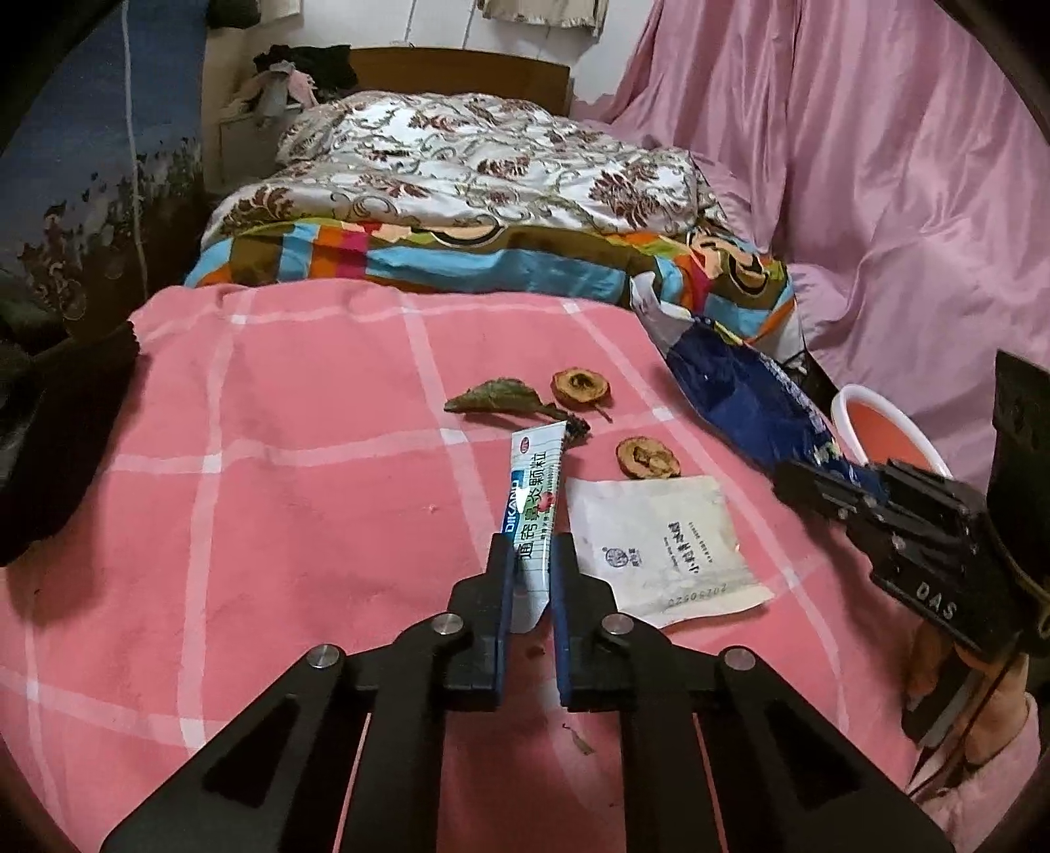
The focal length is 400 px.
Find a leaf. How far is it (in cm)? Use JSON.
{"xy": [499, 397], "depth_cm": 17.0}
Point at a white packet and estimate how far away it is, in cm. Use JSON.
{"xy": [657, 545], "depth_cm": 13.2}
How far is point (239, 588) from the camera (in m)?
0.098
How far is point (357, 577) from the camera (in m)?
0.112
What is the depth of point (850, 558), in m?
0.149
